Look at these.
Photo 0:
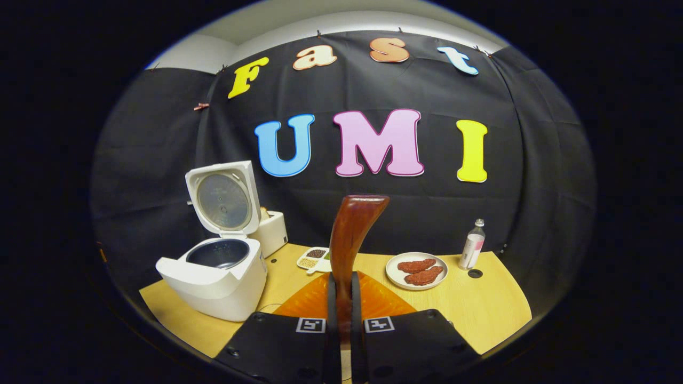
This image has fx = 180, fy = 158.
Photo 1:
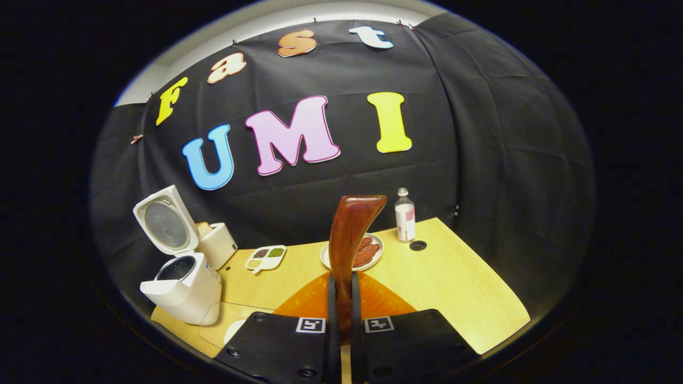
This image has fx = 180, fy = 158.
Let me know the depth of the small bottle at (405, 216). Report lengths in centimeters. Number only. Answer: 46.3
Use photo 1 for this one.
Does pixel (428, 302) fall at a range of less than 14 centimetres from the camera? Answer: No.
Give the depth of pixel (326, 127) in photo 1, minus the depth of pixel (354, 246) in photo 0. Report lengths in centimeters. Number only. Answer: 50.9
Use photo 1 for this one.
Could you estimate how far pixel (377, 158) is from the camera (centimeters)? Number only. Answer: 65.6
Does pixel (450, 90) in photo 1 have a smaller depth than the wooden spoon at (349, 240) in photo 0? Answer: No.
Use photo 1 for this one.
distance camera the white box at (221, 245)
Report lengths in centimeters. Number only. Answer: 56.7
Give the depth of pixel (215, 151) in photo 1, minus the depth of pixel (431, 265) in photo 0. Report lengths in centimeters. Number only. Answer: 13.8
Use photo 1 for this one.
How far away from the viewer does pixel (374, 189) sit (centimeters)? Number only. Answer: 69.1
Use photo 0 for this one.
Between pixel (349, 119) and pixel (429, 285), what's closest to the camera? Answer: pixel (429, 285)
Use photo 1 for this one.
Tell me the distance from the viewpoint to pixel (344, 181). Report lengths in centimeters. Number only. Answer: 67.7
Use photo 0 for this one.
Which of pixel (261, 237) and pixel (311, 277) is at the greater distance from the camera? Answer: pixel (261, 237)
